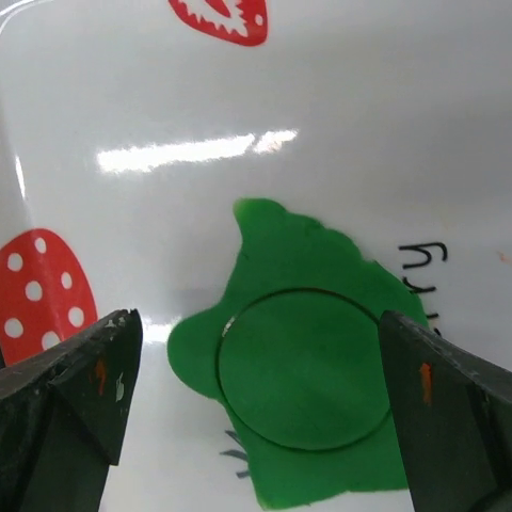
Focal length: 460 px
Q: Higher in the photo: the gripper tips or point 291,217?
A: point 291,217
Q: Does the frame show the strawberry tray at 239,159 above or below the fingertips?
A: above
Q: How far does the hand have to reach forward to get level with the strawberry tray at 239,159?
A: 2.0 in
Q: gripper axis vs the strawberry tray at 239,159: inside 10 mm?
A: no
